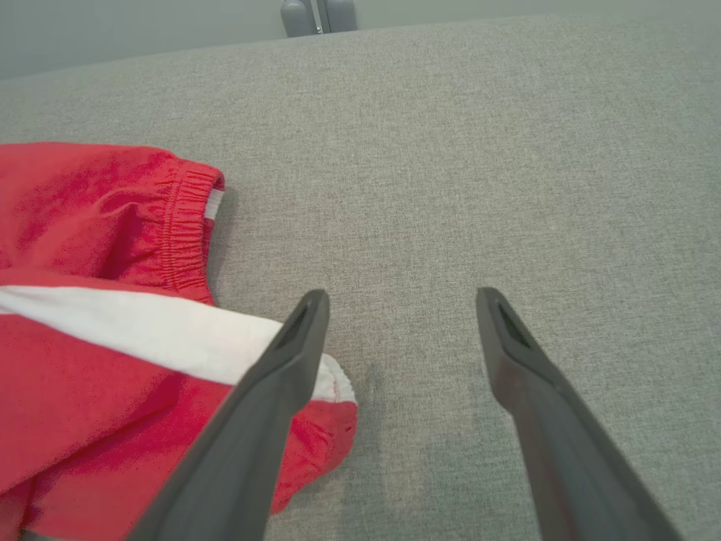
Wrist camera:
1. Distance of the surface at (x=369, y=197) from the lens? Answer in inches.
8.6 inches
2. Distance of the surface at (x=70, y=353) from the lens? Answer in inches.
5.6 inches
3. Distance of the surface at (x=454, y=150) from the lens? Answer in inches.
9.0 inches
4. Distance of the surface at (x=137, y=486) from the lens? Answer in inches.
5.3 inches
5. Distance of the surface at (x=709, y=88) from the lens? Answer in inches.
9.5 inches
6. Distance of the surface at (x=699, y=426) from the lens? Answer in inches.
6.2 inches
